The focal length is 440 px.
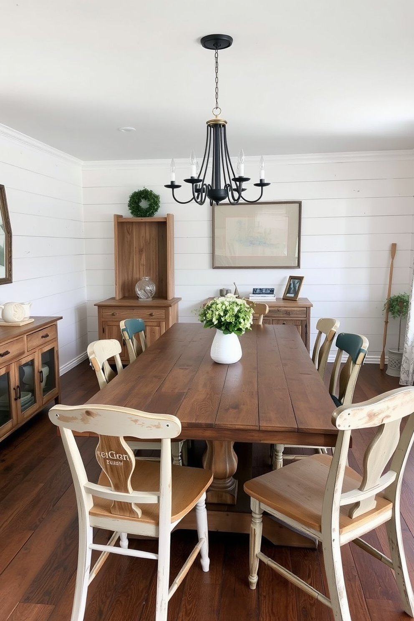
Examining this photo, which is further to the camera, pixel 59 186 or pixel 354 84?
pixel 59 186

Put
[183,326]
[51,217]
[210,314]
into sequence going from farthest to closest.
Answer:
[51,217], [183,326], [210,314]

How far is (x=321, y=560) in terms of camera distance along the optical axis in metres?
2.05

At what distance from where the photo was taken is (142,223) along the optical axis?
17.8ft

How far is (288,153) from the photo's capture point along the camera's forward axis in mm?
4992

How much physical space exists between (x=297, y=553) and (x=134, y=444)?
0.94 m

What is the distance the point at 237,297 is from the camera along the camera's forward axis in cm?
311

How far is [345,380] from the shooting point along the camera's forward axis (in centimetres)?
247

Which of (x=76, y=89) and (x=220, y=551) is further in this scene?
(x=76, y=89)

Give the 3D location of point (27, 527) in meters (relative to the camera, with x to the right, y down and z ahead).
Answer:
(-0.93, 1.13, 2.29)

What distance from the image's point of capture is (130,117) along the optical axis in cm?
355

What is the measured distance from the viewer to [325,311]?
17.4 ft

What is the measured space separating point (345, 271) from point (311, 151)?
1.43 meters

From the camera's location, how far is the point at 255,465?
290 centimetres

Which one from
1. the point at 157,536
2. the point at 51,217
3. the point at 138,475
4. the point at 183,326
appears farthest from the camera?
the point at 51,217

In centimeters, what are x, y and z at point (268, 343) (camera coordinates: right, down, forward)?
(43, 23, 307)

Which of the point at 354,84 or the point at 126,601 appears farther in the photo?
the point at 354,84

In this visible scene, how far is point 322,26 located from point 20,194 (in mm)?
2999

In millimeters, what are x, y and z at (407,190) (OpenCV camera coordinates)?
(2275, -1364, 5023)

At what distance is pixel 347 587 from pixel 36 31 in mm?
2912

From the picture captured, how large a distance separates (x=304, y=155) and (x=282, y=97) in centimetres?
200

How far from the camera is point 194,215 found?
17.5 feet

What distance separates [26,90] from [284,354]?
241 cm
